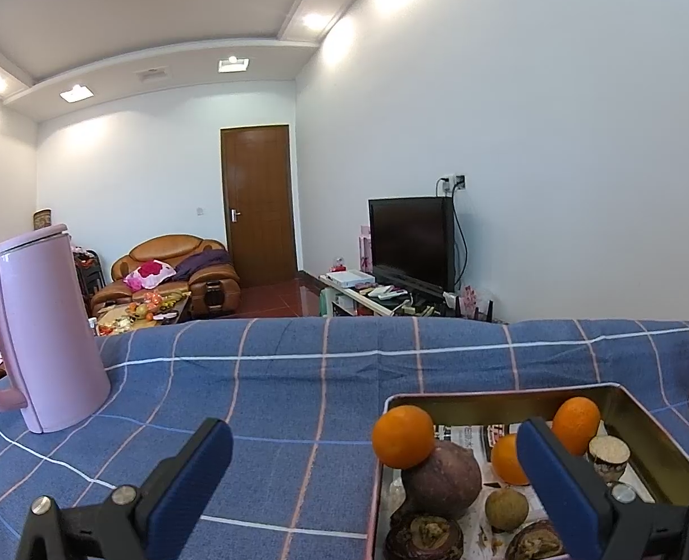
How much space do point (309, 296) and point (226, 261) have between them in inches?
38.41

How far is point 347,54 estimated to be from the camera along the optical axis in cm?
255.5

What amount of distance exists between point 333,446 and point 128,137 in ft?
15.189

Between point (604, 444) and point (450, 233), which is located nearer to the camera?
point (604, 444)

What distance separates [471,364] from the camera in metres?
0.294

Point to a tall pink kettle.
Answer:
(37, 332)

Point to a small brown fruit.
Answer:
[506, 508]

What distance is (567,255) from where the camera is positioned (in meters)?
1.065

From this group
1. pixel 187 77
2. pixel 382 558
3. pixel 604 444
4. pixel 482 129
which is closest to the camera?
pixel 382 558

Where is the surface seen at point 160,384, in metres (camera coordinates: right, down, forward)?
(-0.214, 0.112, 0.340)

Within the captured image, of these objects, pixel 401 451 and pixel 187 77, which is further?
pixel 187 77

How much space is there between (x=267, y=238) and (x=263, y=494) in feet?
13.956

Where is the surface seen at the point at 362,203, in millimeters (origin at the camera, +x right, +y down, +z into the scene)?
(133, -597, 2636)

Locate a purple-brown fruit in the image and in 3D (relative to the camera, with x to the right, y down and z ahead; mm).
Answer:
(447, 479), at (55, 108, 158)

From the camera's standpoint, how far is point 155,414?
0.981 ft

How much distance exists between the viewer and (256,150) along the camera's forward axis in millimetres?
4090

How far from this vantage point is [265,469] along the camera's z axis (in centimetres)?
22.8

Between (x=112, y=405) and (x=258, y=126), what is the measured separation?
14.405 ft

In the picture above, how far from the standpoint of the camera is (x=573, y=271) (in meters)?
1.041

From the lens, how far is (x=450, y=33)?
1.416 m
